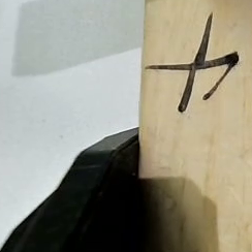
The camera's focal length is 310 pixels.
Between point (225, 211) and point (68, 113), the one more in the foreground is point (225, 211).
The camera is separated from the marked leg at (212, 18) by 9.0 cm.
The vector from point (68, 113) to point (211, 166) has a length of 5.6 cm.
